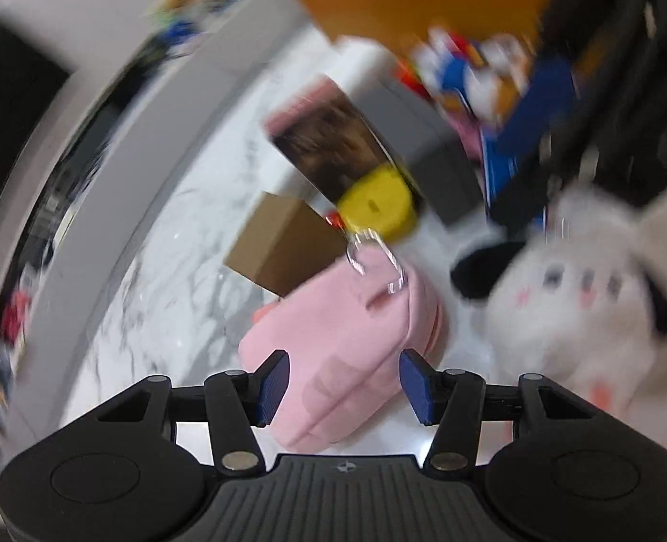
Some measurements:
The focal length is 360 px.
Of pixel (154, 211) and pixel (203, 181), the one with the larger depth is pixel (154, 211).
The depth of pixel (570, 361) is 0.10 m.
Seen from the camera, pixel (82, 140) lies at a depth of 1.29 m.
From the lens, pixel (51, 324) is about 1.30 m away.
